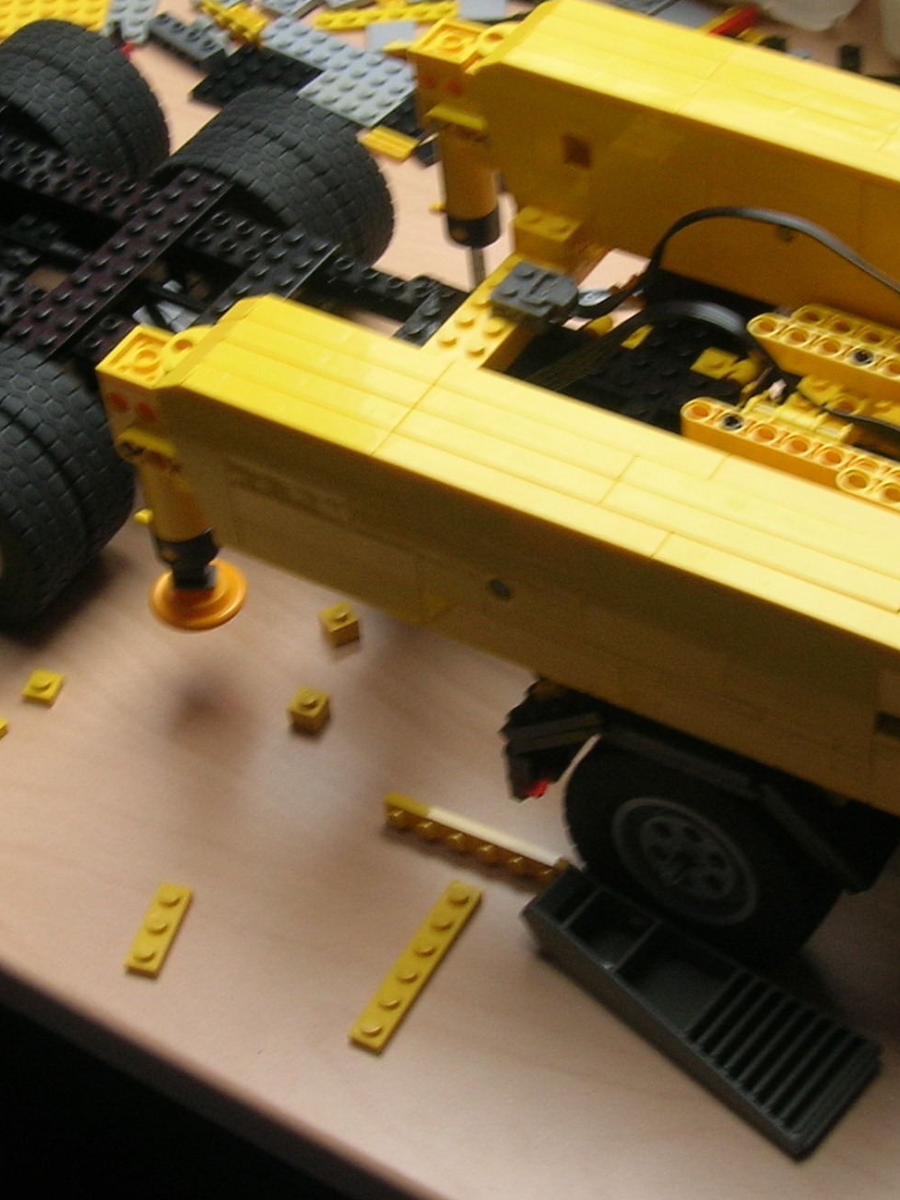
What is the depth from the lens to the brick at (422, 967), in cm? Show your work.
Opposite edges: (469, 884), (361, 1047)
Real size across the line of sight ~ 4.5 cm
Apparent size = sqrt((469 - 361)**2 + (1047 - 884)**2) = 196 px
Focal length ~ 2350 px
Distance = focal length * real size / apparent size = 2350 * 4.5 / 196 = 54.0 cm
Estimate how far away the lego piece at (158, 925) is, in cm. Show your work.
Opposite edges: (179, 884), (138, 975)
Real size across the line of sight ~ 2.3 cm
Apparent size = sqrt((179 - 138)**2 + (975 - 884)**2) = 100 px
Distance = focal length * real size / apparent size = 2350 * 2.3 / 100 = 54.0 cm
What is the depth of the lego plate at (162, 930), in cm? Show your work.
Opposite edges: (179, 884), (137, 975)
Real size across the line of sight ~ 2.3 cm
Apparent size = sqrt((179 - 137)**2 + (975 - 884)**2) = 100 px
Distance = focal length * real size / apparent size = 2350 * 2.3 / 100 = 54.0 cm
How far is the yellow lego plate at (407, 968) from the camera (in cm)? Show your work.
Opposite edges: (469, 884), (362, 1048)
Real size across the line of sight ~ 4.5 cm
Apparent size = sqrt((469 - 362)**2 + (1048 - 884)**2) = 196 px
Distance = focal length * real size / apparent size = 2350 * 4.5 / 196 = 54.0 cm
